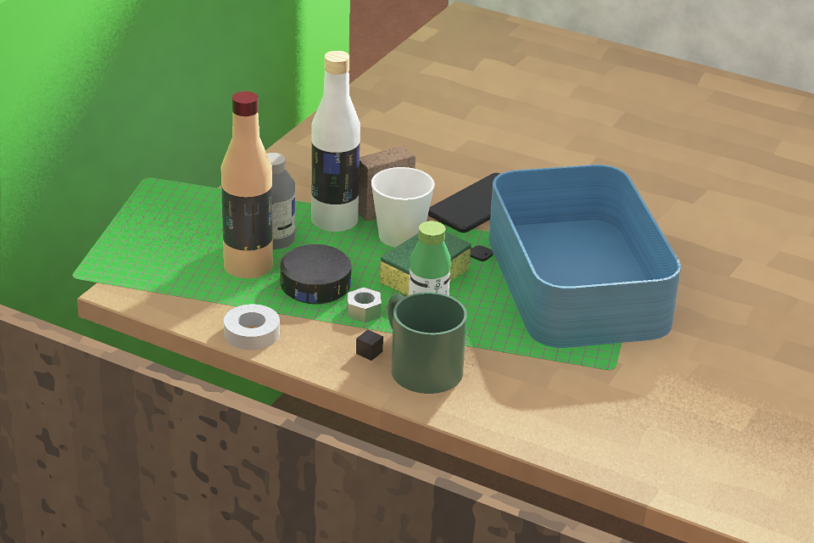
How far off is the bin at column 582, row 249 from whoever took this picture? 2.14m.
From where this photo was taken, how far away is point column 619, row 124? 2.42m.
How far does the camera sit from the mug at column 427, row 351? 1.86m.
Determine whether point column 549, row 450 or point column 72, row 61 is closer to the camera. Point column 549, row 450.
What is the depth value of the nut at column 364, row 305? 1.99m.
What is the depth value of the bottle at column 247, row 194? 2.00m.
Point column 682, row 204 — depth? 2.25m.
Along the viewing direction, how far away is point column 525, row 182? 2.15m.
